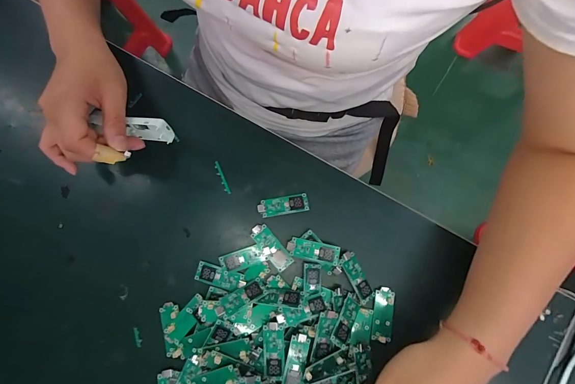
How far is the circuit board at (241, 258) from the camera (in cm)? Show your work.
Opposite edges: (221, 266), (262, 251)
True size ~ 4.3 cm
Apparent size = sqrt((262 - 221)**2 + (266 - 251)**2) = 44 px
Focal length ~ 300 px
Depth = focal length * true size / apparent size = 300 * 4.3 / 44 = 29.3 cm
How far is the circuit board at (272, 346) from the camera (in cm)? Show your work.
Opposite edges: (273, 322), (274, 377)
True size ~ 5.0 cm
Apparent size = sqrt((274 - 273)**2 + (377 - 322)**2) = 55 px
Depth = focal length * true size / apparent size = 300 * 5.0 / 55 = 27.3 cm
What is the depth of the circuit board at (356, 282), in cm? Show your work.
Opposite edges: (343, 253), (370, 307)
True size ~ 6.0 cm
Apparent size = sqrt((370 - 343)**2 + (307 - 253)**2) = 60 px
Depth = focal length * true size / apparent size = 300 * 6.0 / 60 = 30.0 cm
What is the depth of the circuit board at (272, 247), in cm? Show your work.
Opposite edges: (254, 226), (286, 268)
True size ~ 5.3 cm
Apparent size = sqrt((286 - 254)**2 + (268 - 226)**2) = 53 px
Depth = focal length * true size / apparent size = 300 * 5.3 / 53 = 30.0 cm
